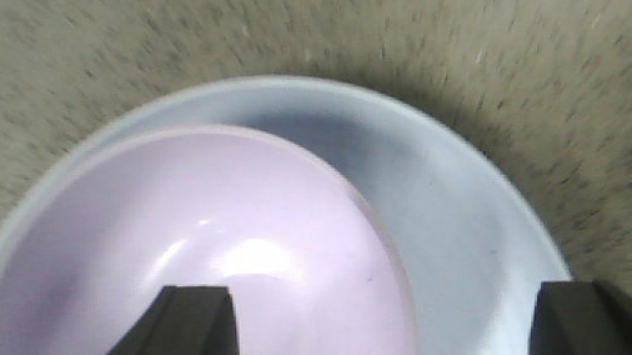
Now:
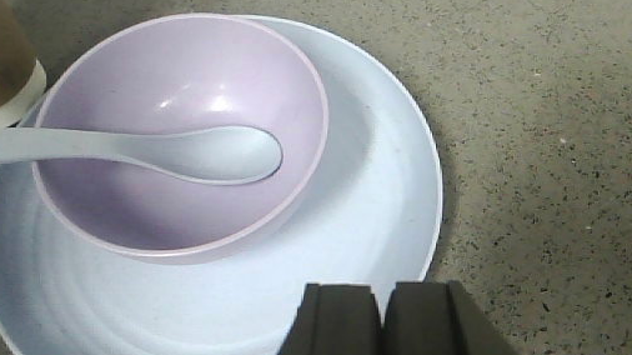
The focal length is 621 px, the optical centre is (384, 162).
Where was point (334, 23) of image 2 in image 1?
[455, 93]
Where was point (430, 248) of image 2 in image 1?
out of view
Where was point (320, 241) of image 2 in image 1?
out of view
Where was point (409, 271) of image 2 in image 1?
out of view
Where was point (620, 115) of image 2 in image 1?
out of view
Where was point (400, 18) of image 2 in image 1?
[561, 91]
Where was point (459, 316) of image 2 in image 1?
on the gripper
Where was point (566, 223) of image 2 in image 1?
out of view
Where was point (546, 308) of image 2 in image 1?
out of view
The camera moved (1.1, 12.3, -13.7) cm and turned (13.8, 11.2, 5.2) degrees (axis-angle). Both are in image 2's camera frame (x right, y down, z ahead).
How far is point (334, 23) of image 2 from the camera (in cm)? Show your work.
In image 1: (455, 93)
Lens distortion: small
Without the rotation = (455, 93) rotated by (-13.8, -11.2, -5.2) degrees = (333, 243)
Disparity in y = 243 - 23 = 220 px
Pixels from centre = 243 - 162 = 81 px
Depth = (focal length · move down - pixels from centre · move ahead) / disparity = (621 · 12.3 - 81 · (-13.7)) / 220 = (7638.3 - (-1109.7)) / 220 = 8748 / 220 = 39.8 cm
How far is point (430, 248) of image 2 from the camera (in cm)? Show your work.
In image 1: out of view, so can't triangulate
Depth by eye ≈ 28.8 cm
